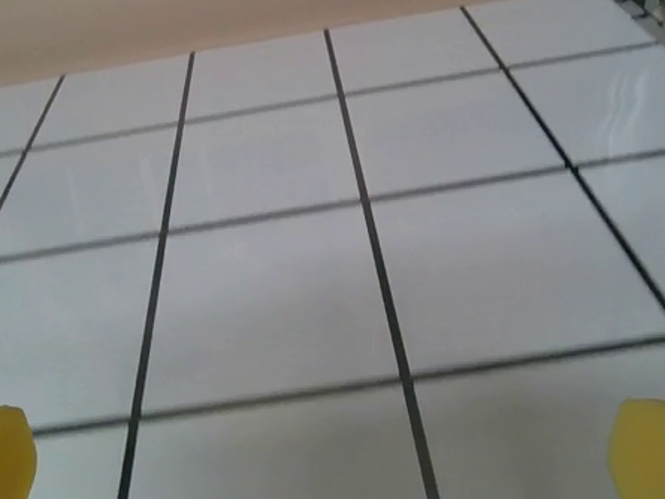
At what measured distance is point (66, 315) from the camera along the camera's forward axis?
25.5cm

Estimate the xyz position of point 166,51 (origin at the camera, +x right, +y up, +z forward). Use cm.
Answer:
(-13.2, 15.7, 45.5)

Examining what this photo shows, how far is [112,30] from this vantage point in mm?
440

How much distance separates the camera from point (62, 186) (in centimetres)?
32.5

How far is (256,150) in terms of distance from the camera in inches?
12.83

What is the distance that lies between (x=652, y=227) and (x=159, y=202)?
0.231 metres

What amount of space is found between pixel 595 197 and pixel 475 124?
3.08 inches

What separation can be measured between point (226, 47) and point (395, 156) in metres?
0.190

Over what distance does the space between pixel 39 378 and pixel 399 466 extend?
14.5 centimetres

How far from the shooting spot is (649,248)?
0.797ft

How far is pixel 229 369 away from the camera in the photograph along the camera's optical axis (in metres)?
0.226

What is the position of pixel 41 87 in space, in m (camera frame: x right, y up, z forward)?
(-0.214, 0.119, 0.417)

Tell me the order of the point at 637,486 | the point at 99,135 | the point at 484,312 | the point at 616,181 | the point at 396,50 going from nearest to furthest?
the point at 637,486 → the point at 484,312 → the point at 616,181 → the point at 99,135 → the point at 396,50

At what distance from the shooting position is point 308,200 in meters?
0.290

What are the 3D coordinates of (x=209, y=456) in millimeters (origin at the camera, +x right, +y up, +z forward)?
(-42, -70, 201)

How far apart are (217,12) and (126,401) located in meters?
0.324

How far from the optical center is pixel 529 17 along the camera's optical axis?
1.306ft

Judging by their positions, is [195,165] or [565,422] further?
[195,165]

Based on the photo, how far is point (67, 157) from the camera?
34.6 centimetres

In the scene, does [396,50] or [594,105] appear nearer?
[594,105]

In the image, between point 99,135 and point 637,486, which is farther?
point 99,135

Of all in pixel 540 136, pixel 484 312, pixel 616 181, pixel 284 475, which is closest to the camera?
pixel 284 475

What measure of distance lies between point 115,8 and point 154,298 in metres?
0.281
